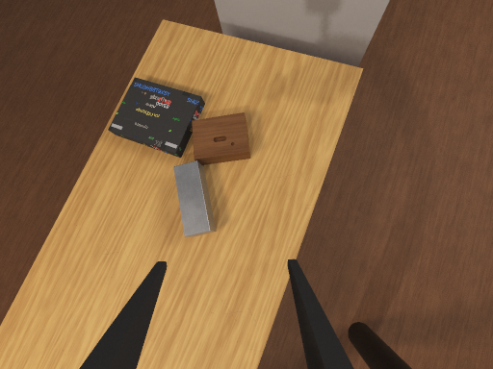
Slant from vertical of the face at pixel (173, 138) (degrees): 90
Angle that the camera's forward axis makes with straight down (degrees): 14
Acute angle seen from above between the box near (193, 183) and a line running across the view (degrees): 77
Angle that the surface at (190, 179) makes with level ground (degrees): 0
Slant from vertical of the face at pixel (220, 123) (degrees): 90
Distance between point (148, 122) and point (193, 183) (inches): 7
